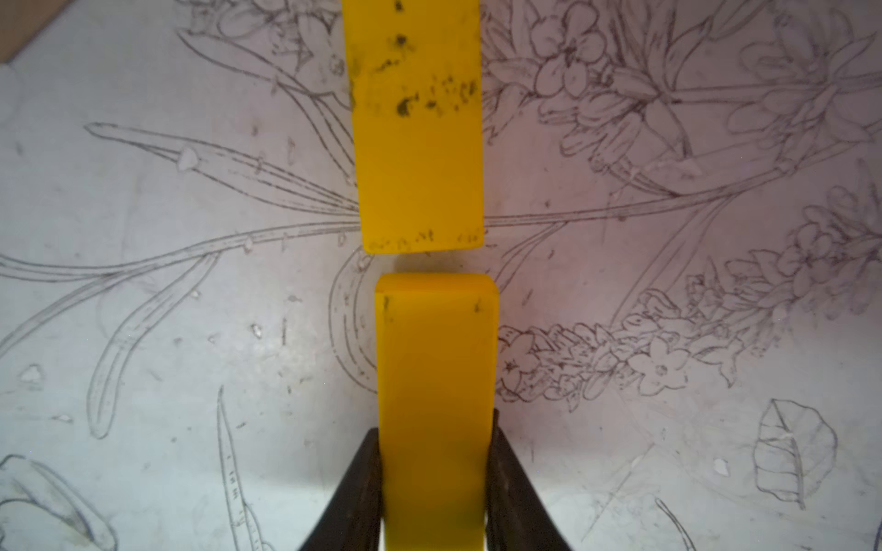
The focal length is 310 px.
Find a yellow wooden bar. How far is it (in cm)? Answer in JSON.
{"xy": [411, 41], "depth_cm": 6.8}
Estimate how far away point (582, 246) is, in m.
0.094
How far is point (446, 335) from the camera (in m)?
0.076
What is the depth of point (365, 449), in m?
0.083
